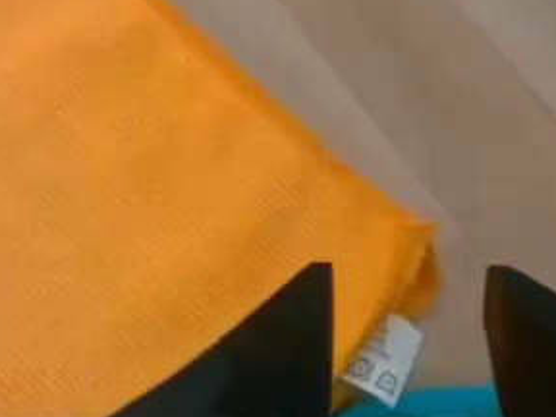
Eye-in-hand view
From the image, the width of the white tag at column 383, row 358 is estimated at 0.5 in.
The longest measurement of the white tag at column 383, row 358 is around 0.9 in.
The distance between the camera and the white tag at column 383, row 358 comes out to 6.6 in.
